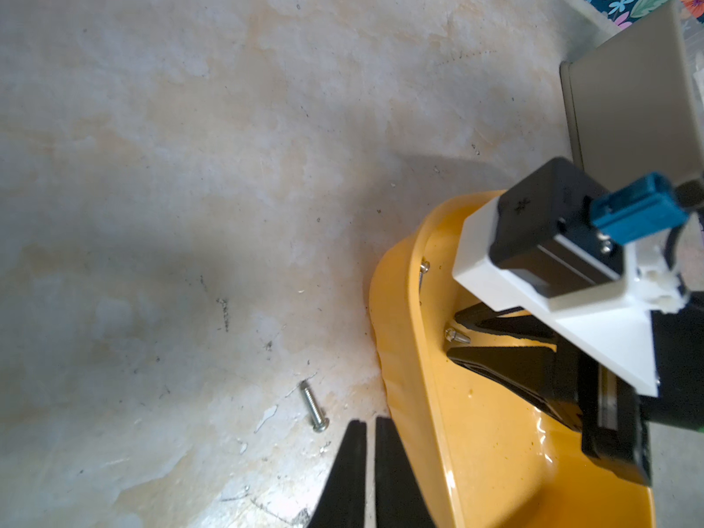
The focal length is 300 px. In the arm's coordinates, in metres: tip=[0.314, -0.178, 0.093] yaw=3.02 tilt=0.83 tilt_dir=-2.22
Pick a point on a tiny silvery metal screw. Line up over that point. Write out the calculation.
Tiny silvery metal screw: at (317, 416)
Going straight down, the gripper lands at: (312, 391)
Error right in the image ~ 0.003 m
Error up in the image ~ -0.012 m
Image right, in the arm's axes = (cos(yaw), sin(yaw)) = (cos(3.02), sin(3.02)) = (-0.993, 0.121)
Image up, in the arm's axes = (-sin(yaw), cos(yaw)) = (-0.121, -0.993)
Move = error right * image right + error up * image up = 0.003 * (-0.993, 0.121) + (-0.012) * (-0.121, -0.993) = (-0.002, 0.012) m
Target = tip + move = (0.314, -0.178) + (-0.002, 0.012) = (0.312, -0.166) m
Distance to move = sqrt((-0.002)**2 + 0.012**2) = 0.012 m
Already lined up (within 0.02 m)? 0.012 < 0.02, so yes
